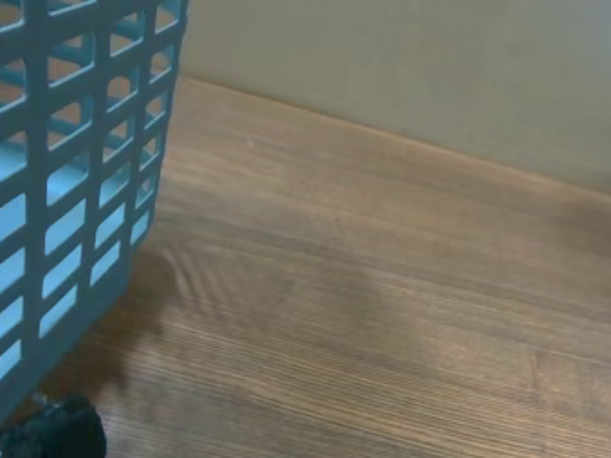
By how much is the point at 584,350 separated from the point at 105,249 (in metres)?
0.298

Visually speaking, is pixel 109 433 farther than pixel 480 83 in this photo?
No

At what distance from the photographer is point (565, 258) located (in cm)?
46.0

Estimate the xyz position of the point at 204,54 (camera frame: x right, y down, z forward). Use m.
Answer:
(-0.103, -0.182, 0.636)

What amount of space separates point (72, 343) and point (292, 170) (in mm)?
254

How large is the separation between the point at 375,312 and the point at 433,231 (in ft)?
0.393

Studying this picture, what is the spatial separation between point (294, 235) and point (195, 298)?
0.316 ft

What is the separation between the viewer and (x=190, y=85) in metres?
0.628

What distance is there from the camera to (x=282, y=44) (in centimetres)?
60.5

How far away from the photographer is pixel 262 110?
1.991ft

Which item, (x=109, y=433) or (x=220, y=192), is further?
(x=220, y=192)

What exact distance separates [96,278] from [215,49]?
392mm

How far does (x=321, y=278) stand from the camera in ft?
1.303

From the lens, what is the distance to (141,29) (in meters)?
0.250

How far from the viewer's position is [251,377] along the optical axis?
12.57 inches

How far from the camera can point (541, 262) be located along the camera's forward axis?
1.477 feet

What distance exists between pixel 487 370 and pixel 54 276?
0.772 ft

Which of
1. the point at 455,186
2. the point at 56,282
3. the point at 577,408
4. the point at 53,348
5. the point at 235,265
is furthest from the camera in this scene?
the point at 455,186

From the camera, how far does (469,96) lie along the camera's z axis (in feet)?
1.883

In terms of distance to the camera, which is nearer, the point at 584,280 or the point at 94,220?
the point at 94,220

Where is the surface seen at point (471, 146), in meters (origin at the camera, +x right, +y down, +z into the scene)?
(0.176, -0.087, 0.601)

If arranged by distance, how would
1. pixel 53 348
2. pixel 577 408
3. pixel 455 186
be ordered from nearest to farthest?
pixel 53 348 < pixel 577 408 < pixel 455 186

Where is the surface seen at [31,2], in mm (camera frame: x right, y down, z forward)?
(-75, -63, 176)
